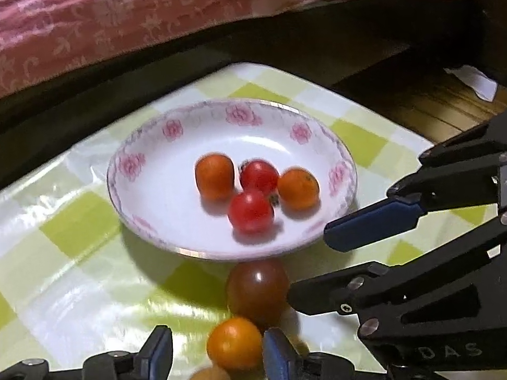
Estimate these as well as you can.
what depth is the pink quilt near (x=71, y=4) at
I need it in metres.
0.281 m
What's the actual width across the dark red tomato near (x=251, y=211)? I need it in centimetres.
3.0 cm
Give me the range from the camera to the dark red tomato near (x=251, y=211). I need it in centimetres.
25.0 cm
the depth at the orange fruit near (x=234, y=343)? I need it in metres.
0.193 m
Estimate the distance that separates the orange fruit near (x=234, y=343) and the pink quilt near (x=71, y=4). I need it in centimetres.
31.2 cm
